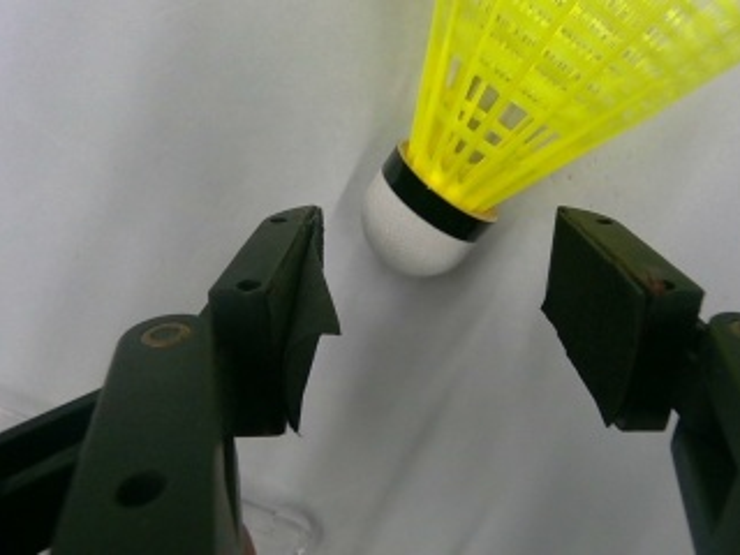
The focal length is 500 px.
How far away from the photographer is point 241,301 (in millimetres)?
71

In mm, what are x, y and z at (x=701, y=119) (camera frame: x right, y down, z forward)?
(82, -39, 116)

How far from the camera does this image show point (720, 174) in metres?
0.12

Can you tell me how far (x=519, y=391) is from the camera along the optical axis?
0.14m

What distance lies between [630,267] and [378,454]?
0.09 meters

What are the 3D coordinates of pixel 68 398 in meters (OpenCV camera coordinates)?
(-0.081, 0.033, 0.143)

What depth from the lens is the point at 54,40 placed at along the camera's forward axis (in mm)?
119

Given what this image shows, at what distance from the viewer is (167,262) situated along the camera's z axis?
0.433 ft

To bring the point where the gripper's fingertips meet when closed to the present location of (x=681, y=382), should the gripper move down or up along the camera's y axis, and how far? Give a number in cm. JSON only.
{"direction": "down", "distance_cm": 2.1}

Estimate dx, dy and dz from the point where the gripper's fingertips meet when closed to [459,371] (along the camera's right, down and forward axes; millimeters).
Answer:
(10, 30, 29)

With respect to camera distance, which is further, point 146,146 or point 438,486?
point 438,486

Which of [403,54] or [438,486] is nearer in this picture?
[403,54]

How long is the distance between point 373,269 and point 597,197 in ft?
0.20

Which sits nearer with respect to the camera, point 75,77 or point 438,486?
point 75,77

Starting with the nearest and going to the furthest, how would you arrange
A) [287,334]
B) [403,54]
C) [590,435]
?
[287,334] → [403,54] → [590,435]

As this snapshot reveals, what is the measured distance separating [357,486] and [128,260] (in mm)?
88

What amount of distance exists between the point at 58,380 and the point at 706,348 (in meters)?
0.15

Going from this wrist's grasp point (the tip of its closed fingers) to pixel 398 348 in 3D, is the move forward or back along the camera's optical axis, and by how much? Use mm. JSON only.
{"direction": "forward", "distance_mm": 28}

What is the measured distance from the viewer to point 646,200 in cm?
12.2

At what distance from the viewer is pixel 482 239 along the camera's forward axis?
12.7cm

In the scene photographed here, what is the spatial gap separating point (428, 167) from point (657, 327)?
0.154 ft

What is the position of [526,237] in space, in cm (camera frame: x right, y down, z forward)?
(4.0, -1.0, 12.6)

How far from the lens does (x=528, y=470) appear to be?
0.470 feet

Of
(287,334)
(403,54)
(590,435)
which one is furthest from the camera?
(590,435)

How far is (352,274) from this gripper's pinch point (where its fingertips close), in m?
0.03

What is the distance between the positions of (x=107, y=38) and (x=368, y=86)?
6.0 centimetres

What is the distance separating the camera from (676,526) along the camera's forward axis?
0.477 ft
